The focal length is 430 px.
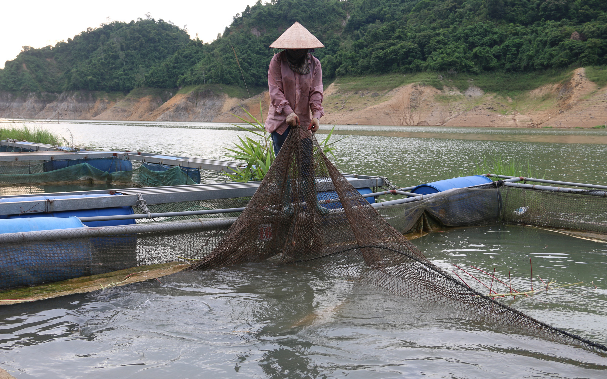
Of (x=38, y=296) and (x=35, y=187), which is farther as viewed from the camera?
(x=35, y=187)

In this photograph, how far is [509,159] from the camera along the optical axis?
17359mm

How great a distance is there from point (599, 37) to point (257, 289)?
6565 cm

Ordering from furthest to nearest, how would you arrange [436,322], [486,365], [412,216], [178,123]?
[178,123]
[412,216]
[436,322]
[486,365]

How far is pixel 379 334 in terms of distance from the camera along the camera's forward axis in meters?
3.03

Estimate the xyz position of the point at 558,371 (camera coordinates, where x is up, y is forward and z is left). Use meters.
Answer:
(-1.08, 2.56, -1.51)

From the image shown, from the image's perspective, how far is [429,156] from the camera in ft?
61.7

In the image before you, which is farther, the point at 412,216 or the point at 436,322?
the point at 412,216

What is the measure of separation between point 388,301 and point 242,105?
241 feet

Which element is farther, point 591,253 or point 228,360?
point 591,253

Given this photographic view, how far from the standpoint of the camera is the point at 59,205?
4.46 meters

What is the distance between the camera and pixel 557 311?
3438 mm

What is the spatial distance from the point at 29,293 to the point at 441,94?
194ft

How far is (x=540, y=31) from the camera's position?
2434 inches

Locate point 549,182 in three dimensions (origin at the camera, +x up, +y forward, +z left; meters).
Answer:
(0.11, 6.84, -3.89)

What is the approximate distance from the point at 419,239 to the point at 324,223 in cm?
201

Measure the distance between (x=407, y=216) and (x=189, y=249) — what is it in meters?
2.80

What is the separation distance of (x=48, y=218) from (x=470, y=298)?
3.64 m

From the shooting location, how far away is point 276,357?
2721 millimetres

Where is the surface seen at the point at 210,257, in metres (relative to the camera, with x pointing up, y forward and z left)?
(-0.66, 4.21, 0.90)

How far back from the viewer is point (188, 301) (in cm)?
350

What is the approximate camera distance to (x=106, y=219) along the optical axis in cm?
423

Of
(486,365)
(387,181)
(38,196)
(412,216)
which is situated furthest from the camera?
(387,181)
